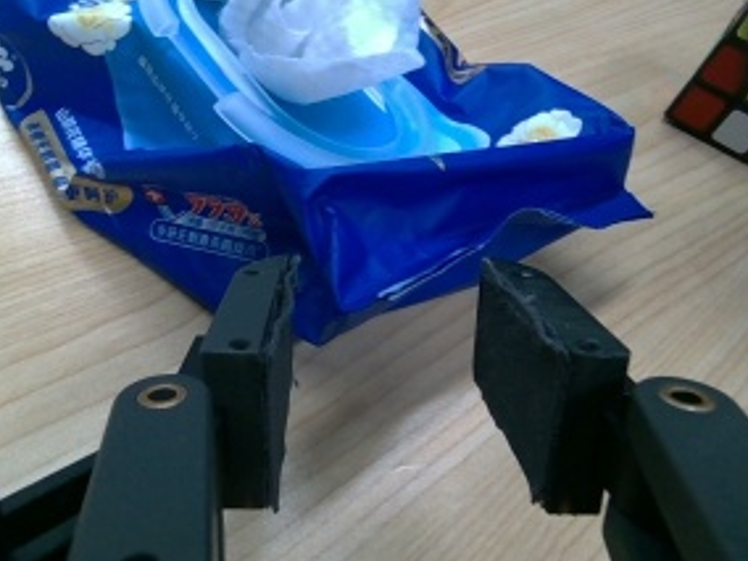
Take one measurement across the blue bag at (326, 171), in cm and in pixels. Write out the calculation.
Actual size ≈ 17.8 cm
Endpoints: (11, 119), (616, 220)
Size in the image = √((616 - 11)² + (220 - 119)²) = 613 px
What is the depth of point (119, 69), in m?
0.154
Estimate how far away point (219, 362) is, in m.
0.073
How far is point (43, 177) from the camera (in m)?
0.167
